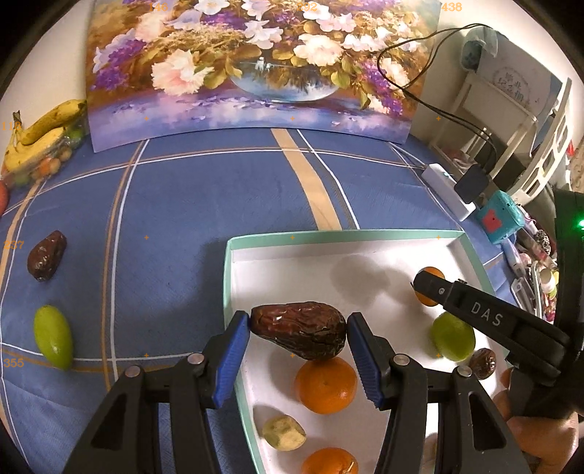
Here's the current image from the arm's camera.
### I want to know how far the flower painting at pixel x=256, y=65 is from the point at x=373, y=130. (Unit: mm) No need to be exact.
Estimated: 239 mm.

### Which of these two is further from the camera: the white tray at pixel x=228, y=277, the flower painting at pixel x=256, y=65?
I'd go with the flower painting.

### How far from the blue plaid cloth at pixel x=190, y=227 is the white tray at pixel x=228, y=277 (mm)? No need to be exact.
It's about 74 mm.

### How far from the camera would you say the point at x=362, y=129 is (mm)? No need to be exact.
346 mm, roughly.

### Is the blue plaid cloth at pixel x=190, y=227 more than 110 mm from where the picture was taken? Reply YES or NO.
YES.

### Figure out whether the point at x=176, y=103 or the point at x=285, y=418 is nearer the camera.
That would be the point at x=285, y=418.

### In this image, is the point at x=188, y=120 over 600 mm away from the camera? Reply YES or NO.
NO.

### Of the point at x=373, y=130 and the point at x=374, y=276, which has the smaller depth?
Looks like the point at x=374, y=276.

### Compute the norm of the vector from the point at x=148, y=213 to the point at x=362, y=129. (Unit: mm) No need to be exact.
About 364 mm apart.

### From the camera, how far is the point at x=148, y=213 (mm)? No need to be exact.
Approximately 174 mm.

